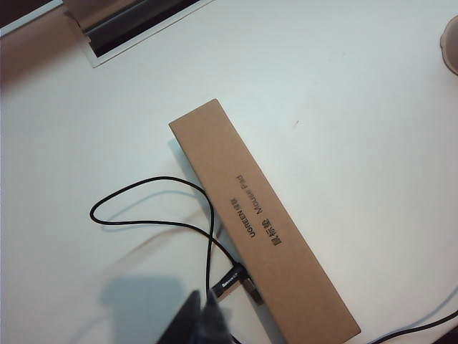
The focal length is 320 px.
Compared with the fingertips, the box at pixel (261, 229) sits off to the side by thirty-five millimetres right.
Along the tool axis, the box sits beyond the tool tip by two hundred two millimetres.
